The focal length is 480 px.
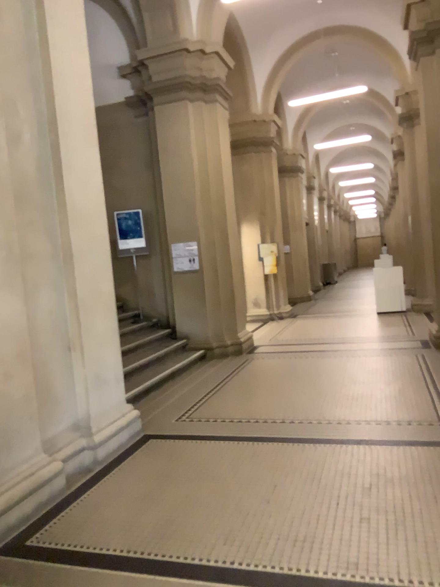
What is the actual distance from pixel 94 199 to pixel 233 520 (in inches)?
103

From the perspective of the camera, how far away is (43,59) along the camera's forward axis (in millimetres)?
3574

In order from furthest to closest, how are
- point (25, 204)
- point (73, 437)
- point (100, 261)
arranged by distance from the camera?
1. point (100, 261)
2. point (73, 437)
3. point (25, 204)

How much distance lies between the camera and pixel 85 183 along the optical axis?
12.8ft

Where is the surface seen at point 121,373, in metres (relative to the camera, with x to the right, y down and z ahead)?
(-0.88, 0.72, 4.27)

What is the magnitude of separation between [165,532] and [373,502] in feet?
3.90

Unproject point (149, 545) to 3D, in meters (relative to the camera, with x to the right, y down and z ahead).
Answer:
(-0.38, 1.33, 2.54)

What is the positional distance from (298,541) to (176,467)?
4.21ft

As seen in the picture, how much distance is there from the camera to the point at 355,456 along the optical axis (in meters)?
3.42

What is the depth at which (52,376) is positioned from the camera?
11.4 ft

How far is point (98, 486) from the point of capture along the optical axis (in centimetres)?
330

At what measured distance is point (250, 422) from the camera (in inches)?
169

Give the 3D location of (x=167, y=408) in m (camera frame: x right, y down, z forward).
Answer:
(-0.53, 1.16, 4.83)

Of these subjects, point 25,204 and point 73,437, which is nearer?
point 25,204

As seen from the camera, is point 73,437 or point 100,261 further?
point 100,261

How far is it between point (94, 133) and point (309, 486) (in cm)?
318

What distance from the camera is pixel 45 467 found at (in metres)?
3.15

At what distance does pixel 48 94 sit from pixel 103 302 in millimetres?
1635

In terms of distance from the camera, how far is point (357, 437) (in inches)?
147

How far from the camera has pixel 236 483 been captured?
3.17 m

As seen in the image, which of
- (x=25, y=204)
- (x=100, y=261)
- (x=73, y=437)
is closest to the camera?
(x=25, y=204)

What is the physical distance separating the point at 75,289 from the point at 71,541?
71.4 inches
